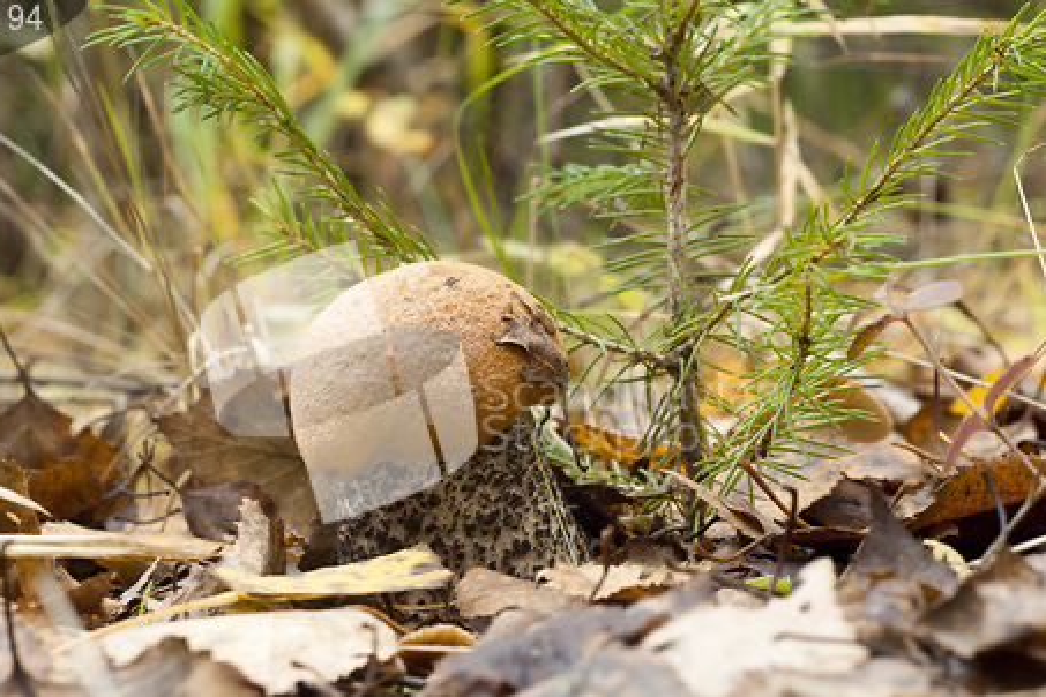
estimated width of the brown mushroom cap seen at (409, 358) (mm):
67
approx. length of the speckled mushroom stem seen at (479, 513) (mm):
63
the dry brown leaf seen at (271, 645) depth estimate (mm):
180
